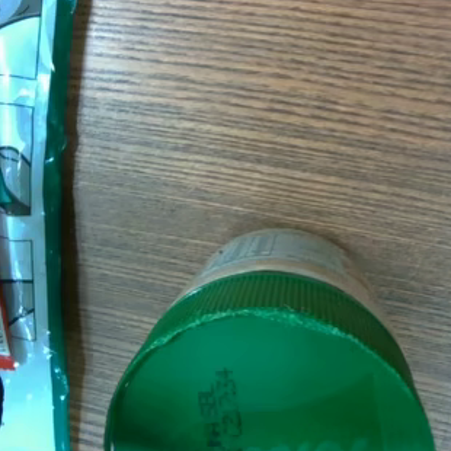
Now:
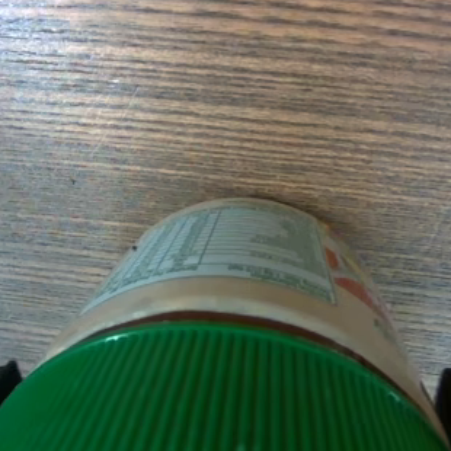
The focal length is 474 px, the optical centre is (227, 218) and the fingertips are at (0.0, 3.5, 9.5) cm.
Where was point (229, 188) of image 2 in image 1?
[278, 222]
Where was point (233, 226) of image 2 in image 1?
[286, 240]
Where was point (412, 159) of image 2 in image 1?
[403, 212]
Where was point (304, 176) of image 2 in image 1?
[330, 219]
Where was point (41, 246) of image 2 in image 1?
[143, 254]
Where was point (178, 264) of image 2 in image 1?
[257, 253]
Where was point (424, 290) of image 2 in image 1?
[410, 305]
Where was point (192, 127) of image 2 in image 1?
[257, 180]
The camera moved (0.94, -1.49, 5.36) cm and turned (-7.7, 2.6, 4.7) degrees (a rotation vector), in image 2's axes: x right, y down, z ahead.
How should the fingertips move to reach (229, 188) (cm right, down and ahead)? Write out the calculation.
In image 1: (278, 222)
Lens distortion: small
Corrected for the turn = (278, 222) rotated by (7.7, -2.6, -4.7) degrees = (254, 155)
Shift in y = 155 - 188 = -33 px
Pixels from centre = 155 - 218 = -63 px
Depth = (focal length · move down - pixels from centre · move ahead) / shift = (474 · (-1.49) - (-63) · 5.36) / (-33) = (-706.26 - (-337.68)) / (-33) = -368.58 / (-33) = 11.2 cm
Right of the camera = (x - centre x) · depth / focal length = (229 - 227) · 11.2 / 474 = 0.0 cm
Down from the camera = (y - centre y) · depth / focal length = (188 - 218) · 11.2 / 474 = -0.7 cm
From the fingertips = (right, down, depth) - fingertips = (0.0, -0.7, 11.2) - (0.0, 3.5, 9.5) = (0.0, -4.2, 1.7) cm
Between the fingers? no
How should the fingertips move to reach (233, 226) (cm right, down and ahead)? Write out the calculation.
In image 1: (286, 240)
Lens distortion: small
Corrected for the turn = (286, 240) rotated by (7.7, -2.6, -4.7) degrees = (263, 172)
Shift in y = 172 - 226 = -54 px
Pixels from centre = 172 - 218 = -46 px
Depth = (focal length · move down - pixels from centre · move ahead) / shift = (474 · (-1.49) - (-46) · 5.36) / (-54) = (-706.26 - (-246.56)) / (-54) = -459.7 / (-54) = 8.5 cm
Right of the camera = (x - centre x) · depth / focal length = (233 - 227) · 8.5 / 474 = 0.1 cm
Down from the camera = (y - centre y) · depth / focal length = (226 - 218) · 8.5 / 474 = 0.1 cm
From the fingertips = (right, down, depth) - fingertips = (0.1, 0.1, 8.5) - (0.0, 3.5, 9.5) = (0.1, -3.4, -1.0) cm
Between the fingers? no
